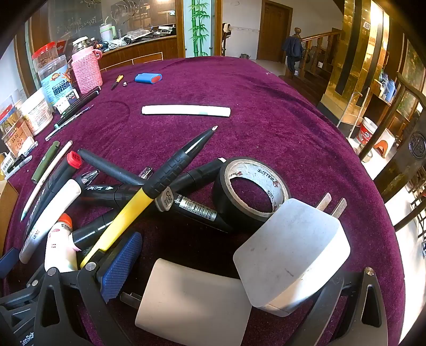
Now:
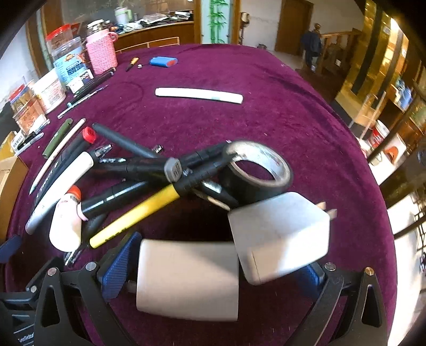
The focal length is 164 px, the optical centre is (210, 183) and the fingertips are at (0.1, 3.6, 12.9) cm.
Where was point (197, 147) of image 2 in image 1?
[188, 167]
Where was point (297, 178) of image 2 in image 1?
[293, 189]
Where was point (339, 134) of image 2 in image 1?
[330, 137]
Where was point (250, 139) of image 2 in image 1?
[242, 153]
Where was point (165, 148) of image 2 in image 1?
[155, 170]
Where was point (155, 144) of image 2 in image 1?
[144, 166]
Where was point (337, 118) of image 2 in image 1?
[326, 121]
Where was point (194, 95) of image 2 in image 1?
[182, 111]
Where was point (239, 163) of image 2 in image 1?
[233, 180]
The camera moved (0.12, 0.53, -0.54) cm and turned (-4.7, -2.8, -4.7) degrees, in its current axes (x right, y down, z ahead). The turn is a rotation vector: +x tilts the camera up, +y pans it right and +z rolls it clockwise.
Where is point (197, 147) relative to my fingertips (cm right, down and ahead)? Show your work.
In image 1: (188, 167)
Lens distortion: small
Without the rotation = (188, 167) rotated by (4.7, 2.8, 4.7) degrees = (198, 152)
Parallax in y = 152 - 147 = 5 px, too small to triangulate
Depth by eye: about 15.6 cm
Right of the camera = (x - centre x) * depth / focal length = (197 - 210) * 15.6 / 164 = -1.2 cm
Down from the camera = (y - centre y) * depth / focal length = (147 - 183) * 15.6 / 164 = -3.4 cm
From the fingertips = (right, down, depth) - fingertips = (-1.2, -3.4, 15.6) - (0.1, 3.6, 12.9) = (-1.3, -7.0, 2.7) cm
Between the fingers? no
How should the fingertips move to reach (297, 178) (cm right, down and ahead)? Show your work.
In image 1: (293, 189)
Lens distortion: too large to triangulate
Depth by eye: about 13.8 cm
Right of the camera: about 8.2 cm
Down from the camera: about -0.4 cm
From the fingertips = (right, down, depth) - fingertips = (8.2, -0.4, 13.8) - (0.1, 3.6, 12.9) = (8.1, -4.0, 0.9) cm
Between the fingers? no
